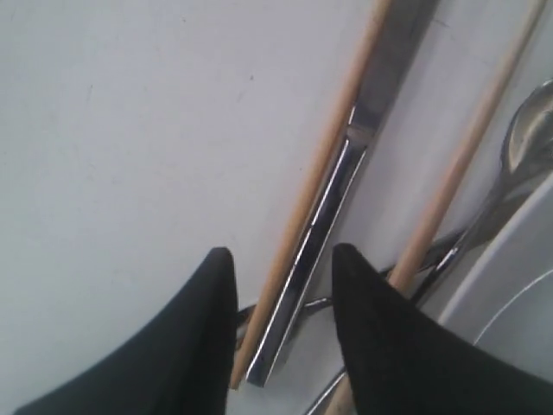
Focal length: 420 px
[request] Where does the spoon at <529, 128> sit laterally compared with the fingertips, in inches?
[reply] right by 4.0
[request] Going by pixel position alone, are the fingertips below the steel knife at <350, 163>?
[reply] yes
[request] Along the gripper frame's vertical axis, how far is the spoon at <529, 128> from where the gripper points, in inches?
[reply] up by 1.4
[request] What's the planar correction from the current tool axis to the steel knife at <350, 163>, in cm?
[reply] right by 3.2, then up by 2.0
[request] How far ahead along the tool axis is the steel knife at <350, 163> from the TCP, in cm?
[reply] 6.6
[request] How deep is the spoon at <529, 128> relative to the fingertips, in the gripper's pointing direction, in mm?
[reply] 66
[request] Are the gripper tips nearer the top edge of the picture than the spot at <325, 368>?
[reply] yes
